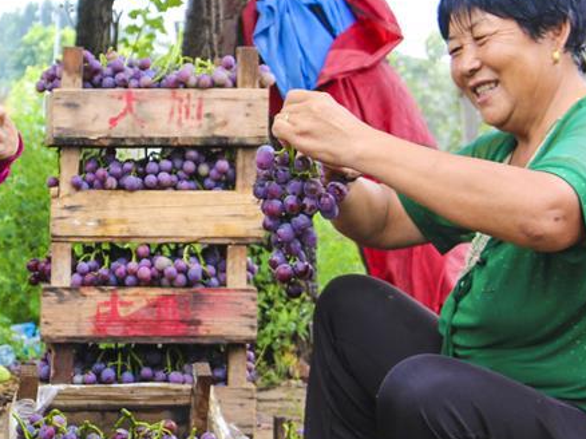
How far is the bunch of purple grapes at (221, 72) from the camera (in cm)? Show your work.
Opposite edges: (154, 78), (273, 77)
True size: about 35.9 cm
Apparent size = sqrt((273 - 154)^2 + (78 - 77)^2) = 119 px
Focal length: about 1220 px
Depth = focal length * true size / apparent size = 1220 * 35.9 / 119 = 368.1 cm
